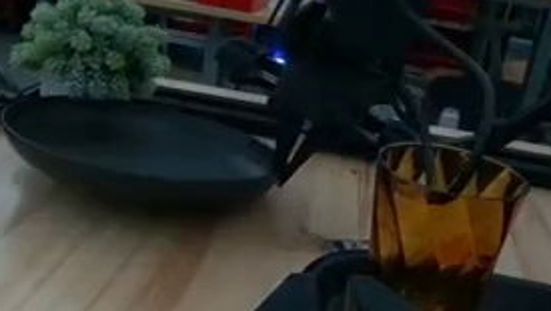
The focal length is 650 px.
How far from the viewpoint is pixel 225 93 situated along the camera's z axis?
826 mm

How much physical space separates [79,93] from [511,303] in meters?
0.446

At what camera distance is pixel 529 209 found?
0.657 meters

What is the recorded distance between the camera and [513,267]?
53.2 centimetres

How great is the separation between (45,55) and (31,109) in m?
0.065

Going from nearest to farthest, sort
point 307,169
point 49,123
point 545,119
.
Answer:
point 49,123, point 307,169, point 545,119

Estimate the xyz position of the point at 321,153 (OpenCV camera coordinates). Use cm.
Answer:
(5.1, -0.1, 72.3)

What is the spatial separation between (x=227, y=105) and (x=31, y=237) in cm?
36.5

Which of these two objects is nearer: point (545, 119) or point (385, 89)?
point (385, 89)

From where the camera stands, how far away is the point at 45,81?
2.170ft

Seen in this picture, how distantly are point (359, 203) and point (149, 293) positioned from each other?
248mm

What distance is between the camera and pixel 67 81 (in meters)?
0.649

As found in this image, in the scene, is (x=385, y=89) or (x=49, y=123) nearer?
(x=385, y=89)

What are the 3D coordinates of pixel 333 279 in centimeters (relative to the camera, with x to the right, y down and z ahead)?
(4.0, 8.5, 43.9)

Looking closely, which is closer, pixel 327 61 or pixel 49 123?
pixel 327 61

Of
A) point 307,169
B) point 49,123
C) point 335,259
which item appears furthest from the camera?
point 307,169

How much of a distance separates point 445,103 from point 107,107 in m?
1.866

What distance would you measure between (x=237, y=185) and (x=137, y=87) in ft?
0.757

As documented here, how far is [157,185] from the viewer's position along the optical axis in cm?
49.2

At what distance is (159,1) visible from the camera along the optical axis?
6.856 ft

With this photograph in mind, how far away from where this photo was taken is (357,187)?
2.104 feet

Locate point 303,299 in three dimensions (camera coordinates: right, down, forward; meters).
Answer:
(0.004, 0.021, 0.092)

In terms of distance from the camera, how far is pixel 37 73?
670 mm
